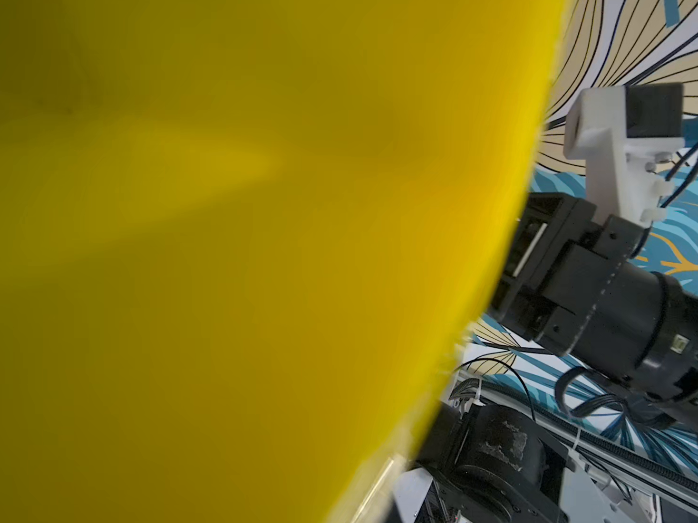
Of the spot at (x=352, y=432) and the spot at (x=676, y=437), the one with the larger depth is the spot at (x=676, y=437).
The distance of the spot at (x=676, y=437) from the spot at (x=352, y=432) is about 660 millimeters.
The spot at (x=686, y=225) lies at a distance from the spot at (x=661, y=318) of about 358 millimeters.
